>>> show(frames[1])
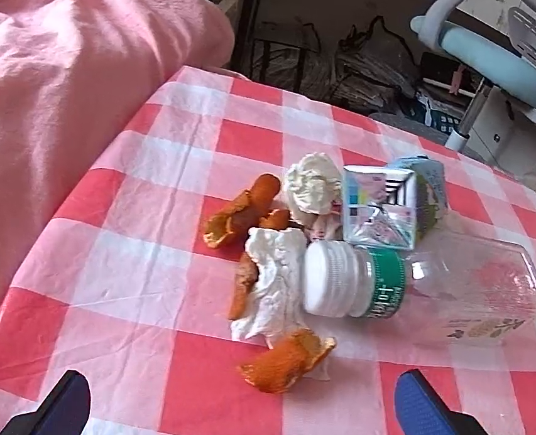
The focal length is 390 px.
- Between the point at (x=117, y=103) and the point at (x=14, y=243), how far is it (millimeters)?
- 165mm.
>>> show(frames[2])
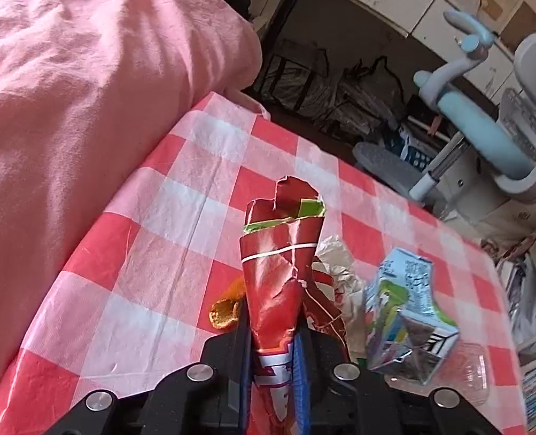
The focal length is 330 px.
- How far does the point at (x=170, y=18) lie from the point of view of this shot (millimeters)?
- 360mm.
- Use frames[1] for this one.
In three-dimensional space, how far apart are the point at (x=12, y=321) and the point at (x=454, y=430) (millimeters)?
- 187mm.
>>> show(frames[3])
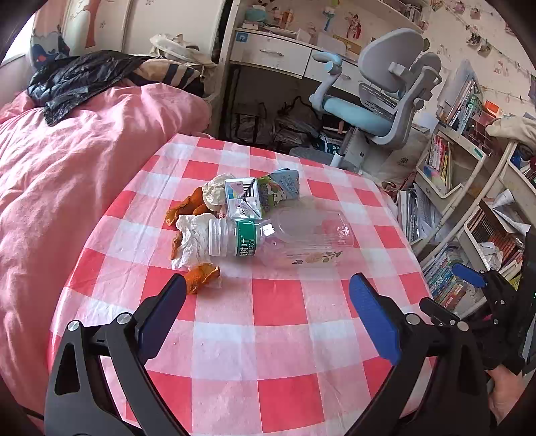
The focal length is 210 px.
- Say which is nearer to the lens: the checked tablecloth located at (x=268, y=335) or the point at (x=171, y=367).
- The point at (x=171, y=367).
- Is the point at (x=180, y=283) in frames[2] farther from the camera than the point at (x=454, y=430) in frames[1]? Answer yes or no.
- Yes.
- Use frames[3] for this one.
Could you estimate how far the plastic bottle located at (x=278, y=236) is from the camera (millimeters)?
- 204mm.
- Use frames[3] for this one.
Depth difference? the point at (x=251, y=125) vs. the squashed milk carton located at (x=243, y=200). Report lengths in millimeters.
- 1085mm.
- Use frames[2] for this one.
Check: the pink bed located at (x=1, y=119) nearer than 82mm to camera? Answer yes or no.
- No.
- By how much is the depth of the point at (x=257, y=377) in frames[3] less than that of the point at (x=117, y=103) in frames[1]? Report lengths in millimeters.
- 167mm.
